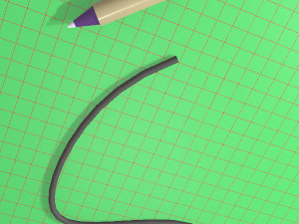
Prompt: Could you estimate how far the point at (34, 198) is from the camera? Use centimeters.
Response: 46 cm

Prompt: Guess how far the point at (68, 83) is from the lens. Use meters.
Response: 0.42 m

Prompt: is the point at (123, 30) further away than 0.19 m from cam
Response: Yes

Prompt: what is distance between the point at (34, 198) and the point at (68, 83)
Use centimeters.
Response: 12 cm

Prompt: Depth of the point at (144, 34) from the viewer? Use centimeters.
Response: 42 cm

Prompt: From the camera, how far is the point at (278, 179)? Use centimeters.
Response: 50 cm

